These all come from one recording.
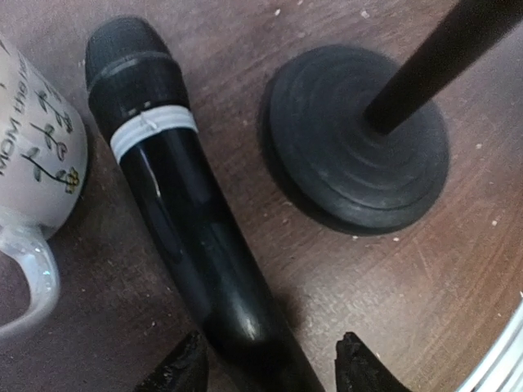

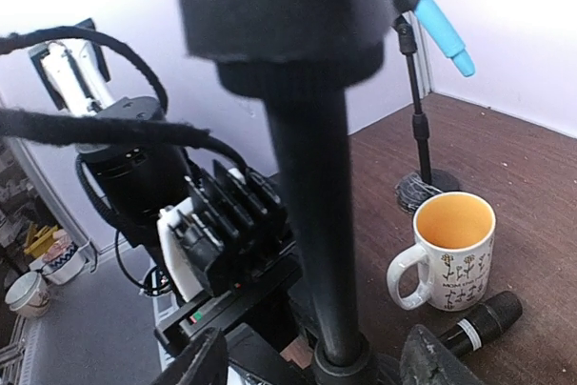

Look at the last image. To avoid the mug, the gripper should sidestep left.
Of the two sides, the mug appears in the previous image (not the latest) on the left.
